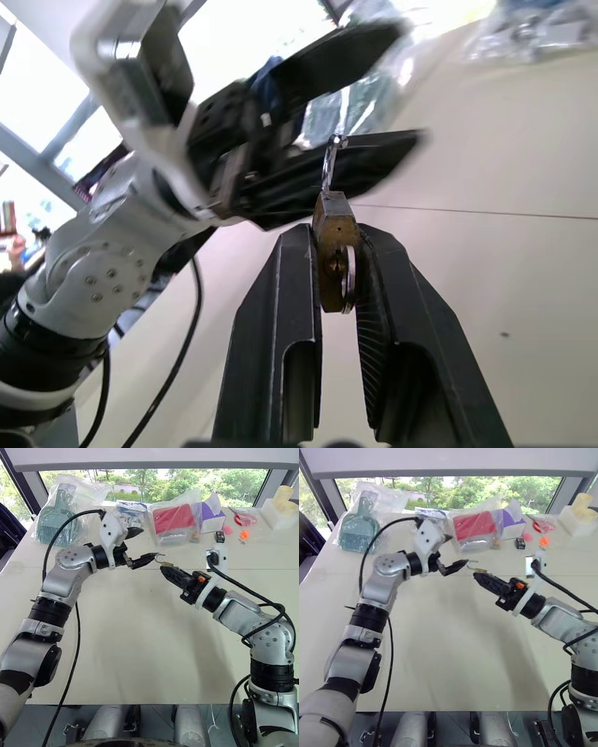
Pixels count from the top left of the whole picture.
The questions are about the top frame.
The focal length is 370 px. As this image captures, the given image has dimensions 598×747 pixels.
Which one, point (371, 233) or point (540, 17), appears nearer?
point (371, 233)

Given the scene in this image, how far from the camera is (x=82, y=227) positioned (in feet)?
0.610

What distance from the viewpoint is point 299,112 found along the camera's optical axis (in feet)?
0.610

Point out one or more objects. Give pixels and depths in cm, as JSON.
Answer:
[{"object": "brass padlock", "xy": [331, 253], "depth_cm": 8.5}]

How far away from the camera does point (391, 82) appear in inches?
19.06

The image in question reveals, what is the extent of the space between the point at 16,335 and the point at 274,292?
18.6 centimetres

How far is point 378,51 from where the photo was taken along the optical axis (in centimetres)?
16.1

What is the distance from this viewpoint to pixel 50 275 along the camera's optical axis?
180 millimetres

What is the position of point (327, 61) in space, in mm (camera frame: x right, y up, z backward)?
(15, 75, -168)

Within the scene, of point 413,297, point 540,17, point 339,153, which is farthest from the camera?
point 540,17

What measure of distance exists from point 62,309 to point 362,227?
168 millimetres

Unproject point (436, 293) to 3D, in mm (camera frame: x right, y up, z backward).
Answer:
(26, -13, -69)

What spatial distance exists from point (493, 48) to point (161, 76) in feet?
1.342

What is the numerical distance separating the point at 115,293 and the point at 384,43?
0.583ft

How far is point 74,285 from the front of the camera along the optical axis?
179 mm

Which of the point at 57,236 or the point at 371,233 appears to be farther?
the point at 57,236

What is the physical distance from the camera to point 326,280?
8.5 cm

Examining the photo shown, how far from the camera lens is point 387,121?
474 mm
